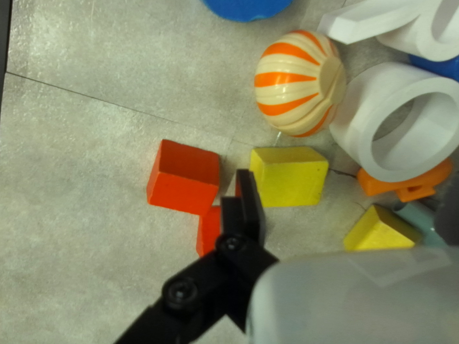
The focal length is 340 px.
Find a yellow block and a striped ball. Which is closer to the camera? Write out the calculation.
Yellow block: pixel (288, 177), depth ~ 20.7 cm
Striped ball: pixel (291, 83), depth ~ 16.6 cm
Comparison: 16.6 < 20.7
Answer: striped ball
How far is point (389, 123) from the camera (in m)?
0.235
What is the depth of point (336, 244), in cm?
28.8
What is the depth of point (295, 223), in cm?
27.2
